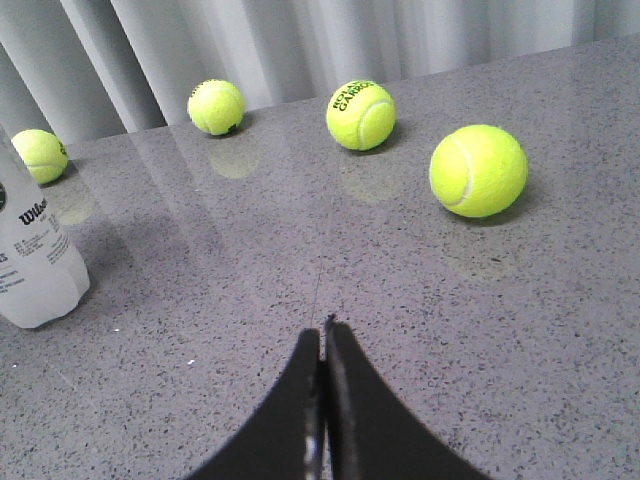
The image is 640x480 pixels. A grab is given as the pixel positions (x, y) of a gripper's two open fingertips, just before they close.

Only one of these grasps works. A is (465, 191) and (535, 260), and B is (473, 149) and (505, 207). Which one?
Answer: B

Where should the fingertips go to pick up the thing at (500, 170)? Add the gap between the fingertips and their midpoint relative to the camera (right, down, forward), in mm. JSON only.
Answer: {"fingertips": [[418, 182], [542, 163]], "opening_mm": 84, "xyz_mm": [115, -39, 352]}

